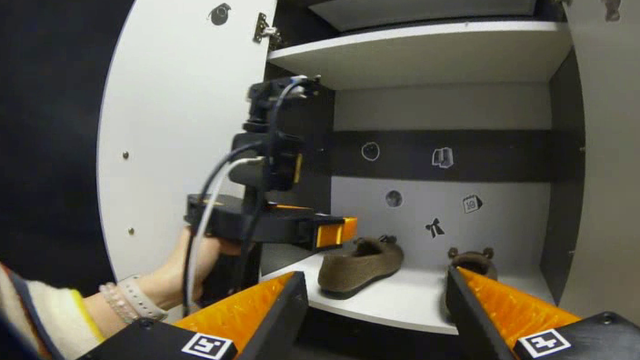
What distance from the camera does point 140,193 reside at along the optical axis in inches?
11.73

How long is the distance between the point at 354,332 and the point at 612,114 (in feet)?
2.15

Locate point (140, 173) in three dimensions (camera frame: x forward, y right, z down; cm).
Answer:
(29.6, -21.7, -0.2)

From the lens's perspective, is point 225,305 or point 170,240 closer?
point 225,305

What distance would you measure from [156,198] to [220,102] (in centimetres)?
17.8

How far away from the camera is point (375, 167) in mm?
649

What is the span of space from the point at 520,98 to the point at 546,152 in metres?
0.14

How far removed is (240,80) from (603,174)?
0.49 metres

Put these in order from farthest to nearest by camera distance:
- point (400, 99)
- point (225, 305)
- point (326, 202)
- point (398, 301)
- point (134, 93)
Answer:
point (326, 202), point (400, 99), point (398, 301), point (134, 93), point (225, 305)

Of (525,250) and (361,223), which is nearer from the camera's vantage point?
(525,250)

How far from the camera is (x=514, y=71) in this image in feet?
1.33

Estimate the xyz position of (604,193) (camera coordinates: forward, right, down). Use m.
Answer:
(0.171, 0.261, 0.026)

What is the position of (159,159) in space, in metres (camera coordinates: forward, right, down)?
(0.319, -0.202, -0.022)

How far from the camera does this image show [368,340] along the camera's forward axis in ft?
1.76

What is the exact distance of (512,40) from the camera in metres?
0.29

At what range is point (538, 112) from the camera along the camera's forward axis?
1.470 ft

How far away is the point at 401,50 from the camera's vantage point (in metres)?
0.39

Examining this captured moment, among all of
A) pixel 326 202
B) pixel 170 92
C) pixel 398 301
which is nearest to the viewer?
pixel 170 92

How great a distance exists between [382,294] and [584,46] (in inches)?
20.02

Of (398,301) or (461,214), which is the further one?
(461,214)

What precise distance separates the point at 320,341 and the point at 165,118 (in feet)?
1.83

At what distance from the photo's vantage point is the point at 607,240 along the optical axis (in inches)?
5.98

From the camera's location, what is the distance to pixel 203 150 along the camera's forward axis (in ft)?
1.23
